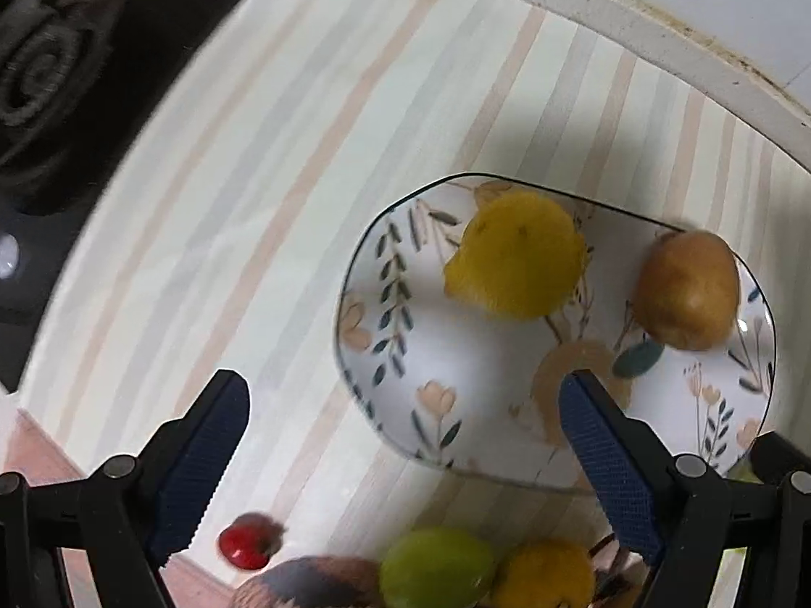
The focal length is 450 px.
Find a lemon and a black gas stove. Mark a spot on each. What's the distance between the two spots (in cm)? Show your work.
Lemon: at (521, 257), depth: about 18.6 cm
Black gas stove: at (42, 71), depth: about 28.1 cm
Offset in the image plane: about 41.4 cm
Depth offset = 28.1 - 18.6 = 9.5 cm
Straight-line distance = sqrt(offset in the image plane^2 + depth offset^2) = sqrt(41.4^2 + 9.5^2) = 42.5 cm
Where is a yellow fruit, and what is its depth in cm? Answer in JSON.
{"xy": [545, 584], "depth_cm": 16.1}
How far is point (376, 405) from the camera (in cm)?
20.9
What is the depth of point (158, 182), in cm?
26.9
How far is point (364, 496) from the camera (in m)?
0.22
